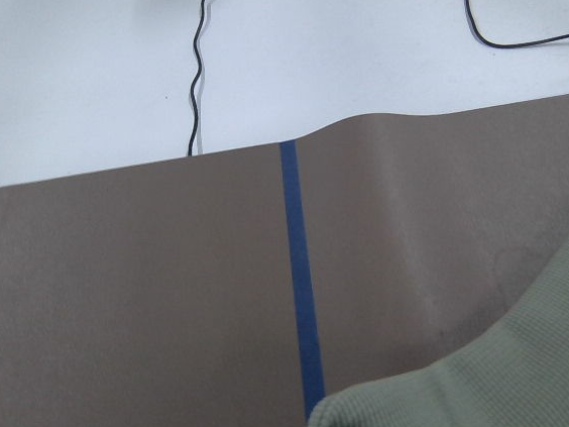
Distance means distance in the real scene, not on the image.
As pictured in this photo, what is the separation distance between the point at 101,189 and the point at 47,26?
43.8 cm

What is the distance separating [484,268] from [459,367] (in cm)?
5.5

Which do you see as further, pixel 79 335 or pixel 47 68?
pixel 47 68

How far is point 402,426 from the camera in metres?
0.183

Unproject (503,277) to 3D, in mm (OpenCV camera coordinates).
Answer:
(108, 31, 232)

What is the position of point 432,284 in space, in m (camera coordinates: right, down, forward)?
(0.074, 0.035, 0.236)

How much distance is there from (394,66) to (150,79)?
268 mm

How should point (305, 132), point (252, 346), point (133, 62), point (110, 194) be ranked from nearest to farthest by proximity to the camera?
1. point (252, 346)
2. point (110, 194)
3. point (305, 132)
4. point (133, 62)

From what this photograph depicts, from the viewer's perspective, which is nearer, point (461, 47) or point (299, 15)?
point (461, 47)

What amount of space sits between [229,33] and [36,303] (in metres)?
0.394

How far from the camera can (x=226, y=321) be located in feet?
0.796

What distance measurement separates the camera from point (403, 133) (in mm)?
291

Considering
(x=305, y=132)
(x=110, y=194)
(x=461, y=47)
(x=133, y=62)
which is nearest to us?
(x=110, y=194)

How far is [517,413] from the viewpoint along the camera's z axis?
7.71 inches

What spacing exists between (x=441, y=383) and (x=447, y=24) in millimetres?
419

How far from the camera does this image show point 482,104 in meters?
0.433

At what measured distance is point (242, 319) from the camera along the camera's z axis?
0.242 meters

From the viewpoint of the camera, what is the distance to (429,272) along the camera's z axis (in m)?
0.240

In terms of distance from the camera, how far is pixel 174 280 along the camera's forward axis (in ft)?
0.856

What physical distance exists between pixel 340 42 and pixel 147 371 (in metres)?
0.404

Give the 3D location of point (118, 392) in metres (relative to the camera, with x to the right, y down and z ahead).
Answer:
(-0.082, 0.088, 0.232)

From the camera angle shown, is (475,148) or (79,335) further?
(475,148)

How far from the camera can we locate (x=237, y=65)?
51.7 cm
